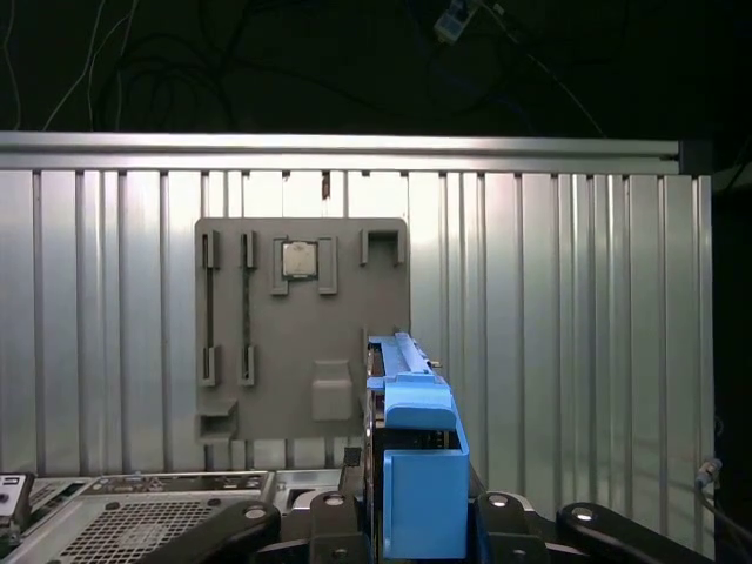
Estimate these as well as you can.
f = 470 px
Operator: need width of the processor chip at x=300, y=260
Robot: Around 33 mm across.
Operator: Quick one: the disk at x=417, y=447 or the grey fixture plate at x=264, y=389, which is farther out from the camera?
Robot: The grey fixture plate is deeper.
